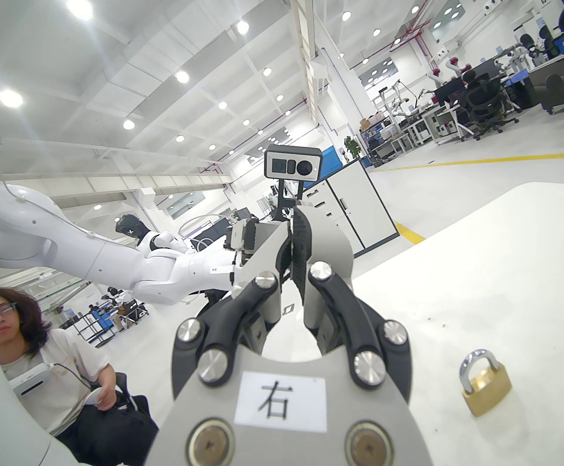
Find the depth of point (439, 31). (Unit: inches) 208.9 inches
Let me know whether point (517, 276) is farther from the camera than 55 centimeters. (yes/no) no
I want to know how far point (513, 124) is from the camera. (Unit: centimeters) 339.3 centimeters
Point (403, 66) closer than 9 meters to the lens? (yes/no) yes
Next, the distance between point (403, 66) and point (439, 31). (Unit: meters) 1.170 meters
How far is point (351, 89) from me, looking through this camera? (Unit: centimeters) 493.5 centimeters
